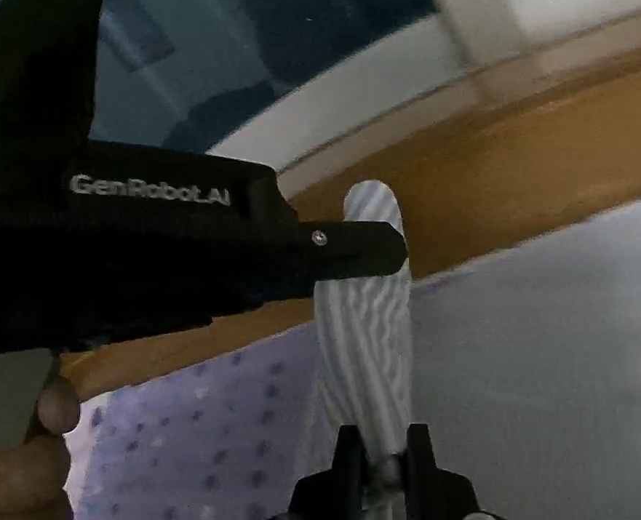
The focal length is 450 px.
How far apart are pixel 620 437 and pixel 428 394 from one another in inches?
3.32

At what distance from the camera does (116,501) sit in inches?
10.91

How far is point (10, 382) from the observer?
0.101m

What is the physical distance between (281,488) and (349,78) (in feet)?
1.026

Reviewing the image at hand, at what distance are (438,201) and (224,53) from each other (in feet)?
0.799

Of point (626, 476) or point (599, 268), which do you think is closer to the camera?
point (626, 476)

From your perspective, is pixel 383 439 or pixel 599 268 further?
pixel 599 268

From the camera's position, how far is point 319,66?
360mm

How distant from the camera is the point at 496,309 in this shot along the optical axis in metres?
0.192

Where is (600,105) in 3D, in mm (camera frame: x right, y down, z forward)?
(158, -97, 213)

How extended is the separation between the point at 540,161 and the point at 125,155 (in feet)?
0.730

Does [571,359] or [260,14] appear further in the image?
[260,14]

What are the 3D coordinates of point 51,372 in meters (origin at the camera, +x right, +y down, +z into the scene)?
(-0.080, 0.029, 0.111)

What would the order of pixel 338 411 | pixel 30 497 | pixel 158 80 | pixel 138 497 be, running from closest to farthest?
pixel 30 497, pixel 338 411, pixel 138 497, pixel 158 80

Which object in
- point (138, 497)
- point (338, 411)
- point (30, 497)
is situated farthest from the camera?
point (138, 497)

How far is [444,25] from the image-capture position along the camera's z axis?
0.300 meters

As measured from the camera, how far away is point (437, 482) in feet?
0.285

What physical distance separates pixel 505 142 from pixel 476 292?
0.326 feet

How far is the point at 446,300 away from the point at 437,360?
0.120ft

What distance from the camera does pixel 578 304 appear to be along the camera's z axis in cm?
16.4

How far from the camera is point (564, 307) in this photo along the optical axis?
0.167m

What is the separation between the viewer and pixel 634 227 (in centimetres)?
17.2

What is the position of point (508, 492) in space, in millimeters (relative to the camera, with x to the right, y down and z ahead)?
(62, 77, 125)
